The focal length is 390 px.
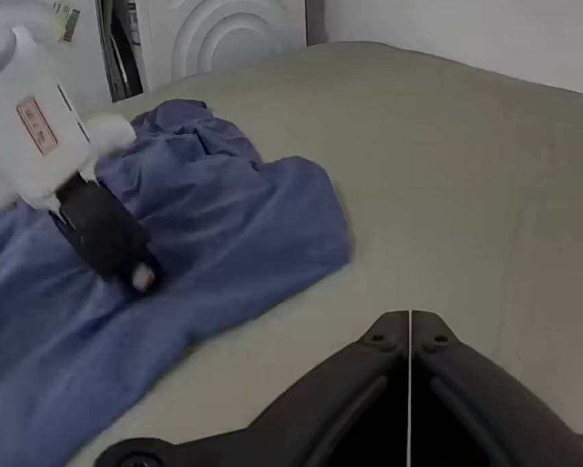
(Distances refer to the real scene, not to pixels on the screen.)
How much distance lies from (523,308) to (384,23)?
1055mm

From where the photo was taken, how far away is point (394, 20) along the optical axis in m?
0.999

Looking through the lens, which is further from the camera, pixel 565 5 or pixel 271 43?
pixel 271 43

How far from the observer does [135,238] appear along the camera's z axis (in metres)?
0.296

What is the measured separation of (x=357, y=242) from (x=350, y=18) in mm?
1062

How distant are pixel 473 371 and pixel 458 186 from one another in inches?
14.03

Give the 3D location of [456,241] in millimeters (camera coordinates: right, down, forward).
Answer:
(145, 10, 324)

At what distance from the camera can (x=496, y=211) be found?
0.348 metres

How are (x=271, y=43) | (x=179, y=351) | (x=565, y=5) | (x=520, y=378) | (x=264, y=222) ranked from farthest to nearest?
(x=271, y=43)
(x=565, y=5)
(x=264, y=222)
(x=179, y=351)
(x=520, y=378)

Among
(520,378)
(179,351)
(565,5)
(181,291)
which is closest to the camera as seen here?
(520,378)

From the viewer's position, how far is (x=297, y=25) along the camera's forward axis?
1127 millimetres

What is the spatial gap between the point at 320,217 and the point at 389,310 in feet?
0.352

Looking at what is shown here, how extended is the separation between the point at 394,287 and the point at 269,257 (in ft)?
0.340

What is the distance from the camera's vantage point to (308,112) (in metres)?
0.604

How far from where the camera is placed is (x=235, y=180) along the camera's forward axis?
1.344 feet

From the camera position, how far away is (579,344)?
0.704 feet

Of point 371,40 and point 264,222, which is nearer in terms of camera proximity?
point 264,222

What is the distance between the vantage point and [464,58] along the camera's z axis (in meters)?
0.883

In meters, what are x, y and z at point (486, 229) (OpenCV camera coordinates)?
(0.178, 0.001, 0.328)

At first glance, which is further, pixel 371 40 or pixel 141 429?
pixel 371 40

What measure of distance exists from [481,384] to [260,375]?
0.666ft

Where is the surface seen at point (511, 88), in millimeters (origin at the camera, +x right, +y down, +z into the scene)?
(443, -290, 656)

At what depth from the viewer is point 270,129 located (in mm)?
564
